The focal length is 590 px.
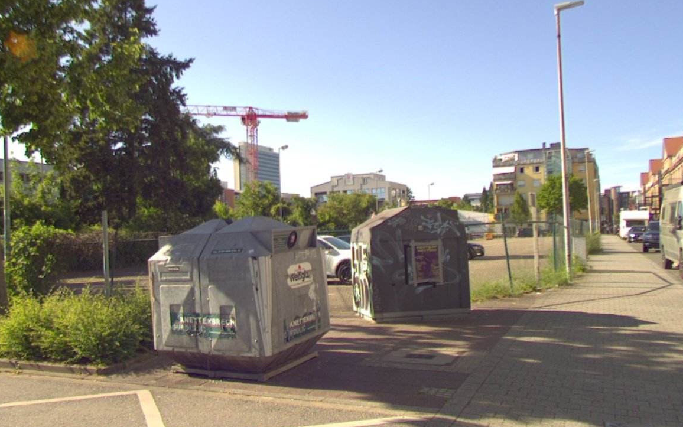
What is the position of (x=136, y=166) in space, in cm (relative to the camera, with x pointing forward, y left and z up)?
(3857, 1387, 308)

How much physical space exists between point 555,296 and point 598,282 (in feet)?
12.0

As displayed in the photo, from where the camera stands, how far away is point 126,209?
38.3m

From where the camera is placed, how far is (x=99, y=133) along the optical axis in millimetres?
9643

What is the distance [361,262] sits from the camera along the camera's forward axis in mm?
10030

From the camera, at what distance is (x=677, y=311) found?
33.6 ft

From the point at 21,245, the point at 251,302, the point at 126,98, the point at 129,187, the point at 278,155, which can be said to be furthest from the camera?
the point at 278,155

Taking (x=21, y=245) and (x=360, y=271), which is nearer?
(x=360, y=271)

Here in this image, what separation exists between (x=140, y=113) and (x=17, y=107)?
291 centimetres

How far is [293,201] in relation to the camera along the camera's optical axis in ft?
210

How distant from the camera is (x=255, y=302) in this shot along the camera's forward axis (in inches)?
221

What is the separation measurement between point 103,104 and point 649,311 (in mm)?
9672

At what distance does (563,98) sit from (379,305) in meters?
8.96

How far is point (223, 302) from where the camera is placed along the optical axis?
570cm

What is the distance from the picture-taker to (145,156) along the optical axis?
39647 mm

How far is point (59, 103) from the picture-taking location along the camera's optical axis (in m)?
8.29

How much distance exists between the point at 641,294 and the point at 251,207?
57618 mm

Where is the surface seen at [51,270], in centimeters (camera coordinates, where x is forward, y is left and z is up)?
(1184, 616, -117)

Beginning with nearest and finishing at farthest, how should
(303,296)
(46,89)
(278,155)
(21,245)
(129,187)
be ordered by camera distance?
(303,296) → (46,89) → (21,245) → (129,187) → (278,155)

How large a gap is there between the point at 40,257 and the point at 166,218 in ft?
93.3

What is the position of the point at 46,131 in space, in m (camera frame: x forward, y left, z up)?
(7.30, 3.86, 1.04)

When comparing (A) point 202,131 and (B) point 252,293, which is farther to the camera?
(A) point 202,131

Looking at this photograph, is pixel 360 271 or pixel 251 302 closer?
pixel 251 302
